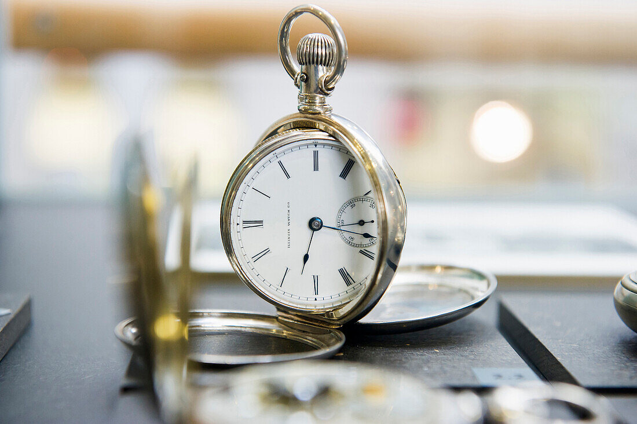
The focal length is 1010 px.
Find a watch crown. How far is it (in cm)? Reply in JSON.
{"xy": [317, 50], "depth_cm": 25.6}
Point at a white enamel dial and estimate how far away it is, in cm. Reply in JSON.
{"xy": [305, 225], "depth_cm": 26.0}
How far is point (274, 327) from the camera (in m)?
0.264
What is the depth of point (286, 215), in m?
0.261
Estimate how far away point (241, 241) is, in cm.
26.3
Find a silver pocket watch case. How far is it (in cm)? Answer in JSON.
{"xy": [390, 216], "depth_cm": 24.9}
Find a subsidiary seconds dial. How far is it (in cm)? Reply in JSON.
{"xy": [357, 222], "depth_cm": 25.7}
